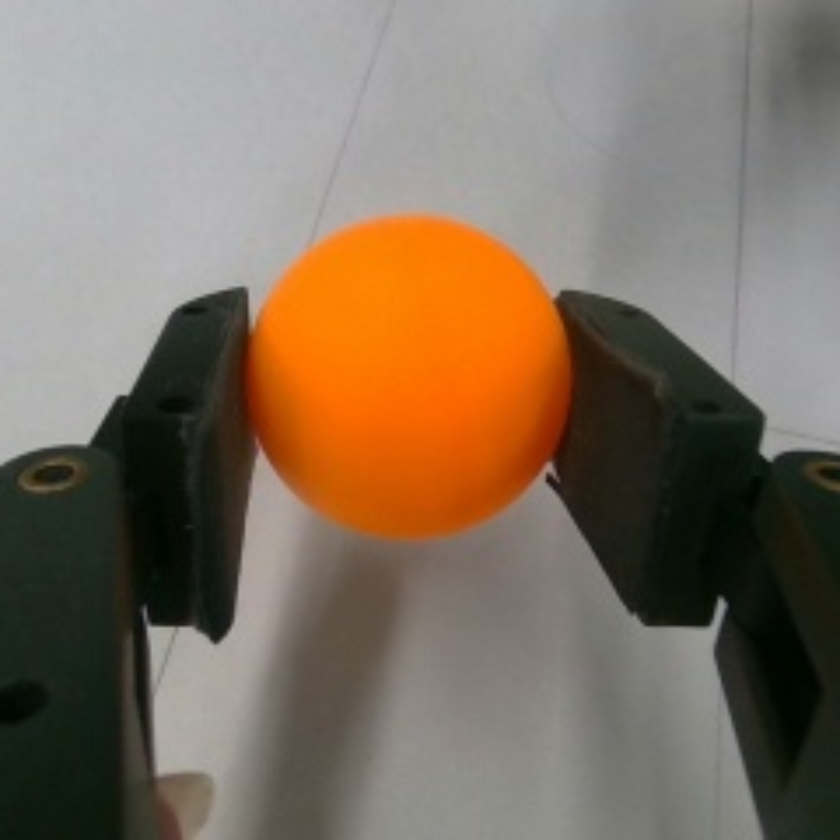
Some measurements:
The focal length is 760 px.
width of the orange ball at pixel (x=407, y=362) (inches):
1.4
the orange ball at pixel (x=407, y=362) distance to camera (inches):
2.9
